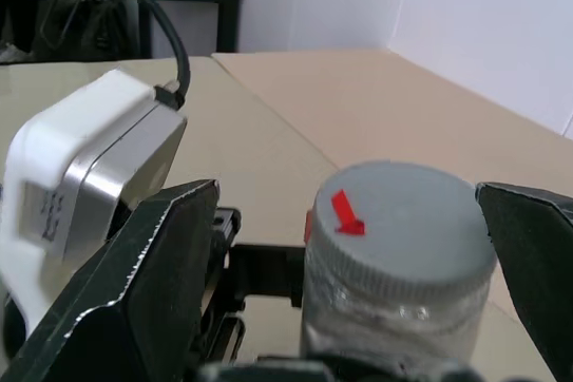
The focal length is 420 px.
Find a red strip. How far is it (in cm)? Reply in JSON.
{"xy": [351, 226], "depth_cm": 9.6}
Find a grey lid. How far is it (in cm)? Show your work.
Pixel: (424, 249)
Endpoints: (313, 223), (489, 240)
Apparent size = √((489 - 313)² + (240 - 223)²) = 177 px
True size ≈ 4.1 cm
Distance from the camera = focal length · true size / apparent size = 420 · 4.1 / 177 = 9.7 cm
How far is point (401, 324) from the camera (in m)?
0.09
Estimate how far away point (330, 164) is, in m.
0.49
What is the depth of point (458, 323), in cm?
9.2
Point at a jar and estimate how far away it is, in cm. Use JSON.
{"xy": [397, 291], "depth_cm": 8.7}
